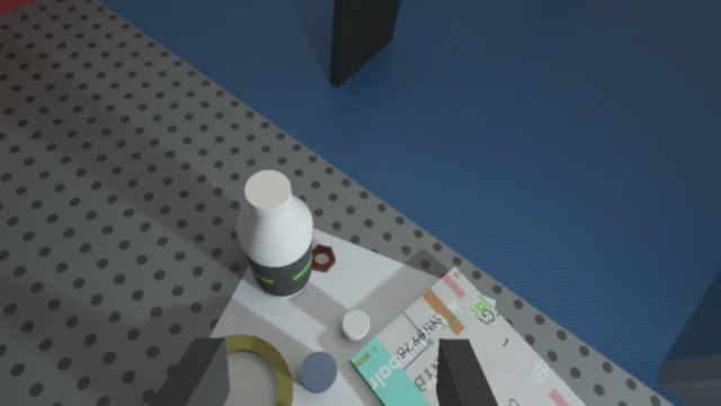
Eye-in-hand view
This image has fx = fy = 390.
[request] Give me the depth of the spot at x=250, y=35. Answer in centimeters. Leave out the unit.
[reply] 187.7
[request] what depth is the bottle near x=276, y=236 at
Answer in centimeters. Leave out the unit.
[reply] 28.3
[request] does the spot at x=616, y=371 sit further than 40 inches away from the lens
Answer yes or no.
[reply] no
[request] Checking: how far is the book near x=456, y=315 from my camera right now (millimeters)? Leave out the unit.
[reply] 403
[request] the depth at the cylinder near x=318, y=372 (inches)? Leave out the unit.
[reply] 13.3
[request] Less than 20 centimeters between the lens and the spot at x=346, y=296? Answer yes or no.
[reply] no
